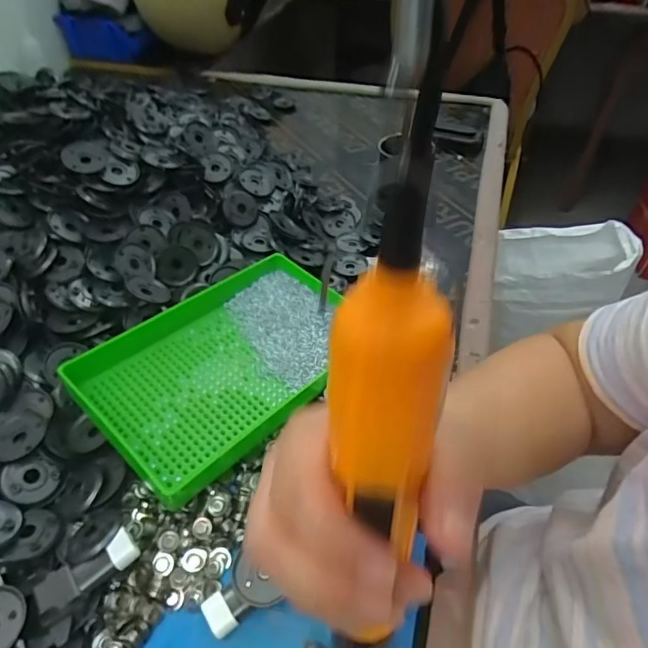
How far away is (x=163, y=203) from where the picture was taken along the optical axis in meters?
0.532

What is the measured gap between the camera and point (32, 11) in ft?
3.057

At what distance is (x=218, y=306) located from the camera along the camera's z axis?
491 millimetres

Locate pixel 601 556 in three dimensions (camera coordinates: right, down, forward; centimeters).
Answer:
(14.0, 11.7, 24.8)

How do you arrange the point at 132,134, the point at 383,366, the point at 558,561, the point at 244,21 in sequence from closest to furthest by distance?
the point at 383,366 → the point at 558,561 → the point at 132,134 → the point at 244,21

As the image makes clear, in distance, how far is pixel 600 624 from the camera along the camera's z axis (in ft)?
0.774

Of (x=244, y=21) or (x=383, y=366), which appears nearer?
(x=383, y=366)

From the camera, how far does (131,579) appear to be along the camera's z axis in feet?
1.095

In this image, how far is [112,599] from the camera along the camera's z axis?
0.328 m

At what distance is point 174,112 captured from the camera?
643mm

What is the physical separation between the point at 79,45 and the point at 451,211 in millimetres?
886

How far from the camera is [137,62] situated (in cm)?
99.5

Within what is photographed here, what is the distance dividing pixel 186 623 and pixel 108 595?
0.056m

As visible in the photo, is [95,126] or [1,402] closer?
[1,402]

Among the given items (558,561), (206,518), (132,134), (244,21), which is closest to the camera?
(558,561)

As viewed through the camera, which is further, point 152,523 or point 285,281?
point 285,281

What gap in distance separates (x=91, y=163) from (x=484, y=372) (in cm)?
42.9

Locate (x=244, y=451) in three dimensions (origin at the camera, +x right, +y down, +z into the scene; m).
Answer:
(-0.062, 0.099, 0.383)

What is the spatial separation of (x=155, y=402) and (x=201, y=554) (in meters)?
0.127

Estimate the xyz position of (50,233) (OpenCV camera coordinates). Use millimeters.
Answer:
(-261, -86, 468)

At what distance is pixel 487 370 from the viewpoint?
31.8 cm

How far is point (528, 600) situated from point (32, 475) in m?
0.359

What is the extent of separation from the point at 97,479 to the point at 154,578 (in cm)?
9.1
